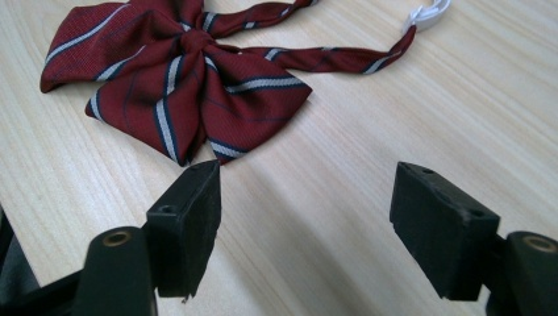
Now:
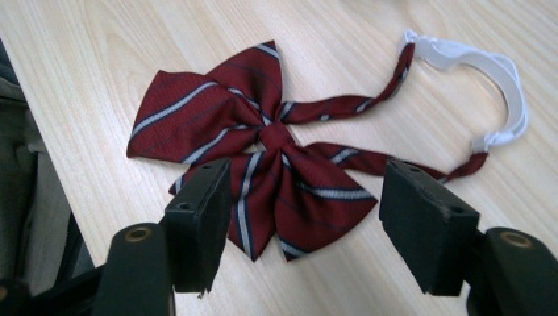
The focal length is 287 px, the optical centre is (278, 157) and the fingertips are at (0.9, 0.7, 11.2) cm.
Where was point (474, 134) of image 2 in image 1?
[403, 22]
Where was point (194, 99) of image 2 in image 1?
[110, 21]
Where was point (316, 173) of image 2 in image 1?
[243, 66]
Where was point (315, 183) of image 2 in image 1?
[241, 76]
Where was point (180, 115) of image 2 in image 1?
[96, 37]
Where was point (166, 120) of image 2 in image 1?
[81, 45]
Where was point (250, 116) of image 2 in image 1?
[169, 25]
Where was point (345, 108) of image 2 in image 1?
[269, 14]
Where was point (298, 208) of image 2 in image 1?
[229, 108]
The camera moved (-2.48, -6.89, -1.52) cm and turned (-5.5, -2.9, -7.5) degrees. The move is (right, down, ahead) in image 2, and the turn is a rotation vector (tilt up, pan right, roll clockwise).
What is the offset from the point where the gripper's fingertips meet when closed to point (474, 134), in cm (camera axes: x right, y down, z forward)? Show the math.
Match in image 1: (403, 22)
Lens distortion: small
Without the rotation = (403, 22) rotated by (5.5, 2.9, 7.5) degrees = (447, 3)
Shift in y = 3 - 134 = -131 px
Pixels from centre = 3 - 157 = -154 px
Depth = (focal length * move down - pixels from centre * move ahead) / shift = (287 * (-6.89) - (-154) * (-1.52)) / (-131) = (-1977.43 - 234.08) / (-131) = -2211.51 / (-131) = 16.9 cm
Right of the camera ~ 11.7 cm
Down from the camera ~ -1.4 cm
From the fingertips = (right, down, depth) - fingertips = (11.7, -1.4, 16.9) - (0.9, 0.7, 11.2) = (10.8, -2.1, 5.7) cm
If I closed now, would that point be between the fingertips? no
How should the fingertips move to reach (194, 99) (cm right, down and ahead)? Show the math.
Match in image 1: (110, 21)
Lens distortion: small
Without the rotation = (110, 21) rotated by (5.5, 2.9, 7.5) degrees = (142, -31)
Shift in y = -31 - 99 = -130 px
Pixels from centre = -31 - 157 = -188 px
Depth = (focal length * move down - pixels from centre * move ahead) / shift = (287 * (-6.89) - (-188) * (-1.52)) / (-130) = (-1977.43 - 285.76) / (-130) = -2263.19 / (-130) = 17.4 cm
Right of the camera = (x - centre x) * depth / focal length = (194 - 278) * 17.4 / 287 = -5.1 cm
Down from the camera = (y - centre y) * depth / focal length = (99 - 157) * 17.4 / 287 = -3.5 cm
From the fingertips = (right, down, depth) - fingertips = (-5.1, -3.5, 17.4) - (0.9, 0.7, 11.2) = (-6.0, -4.2, 6.2) cm
If I closed now, would that point be between the fingertips? no
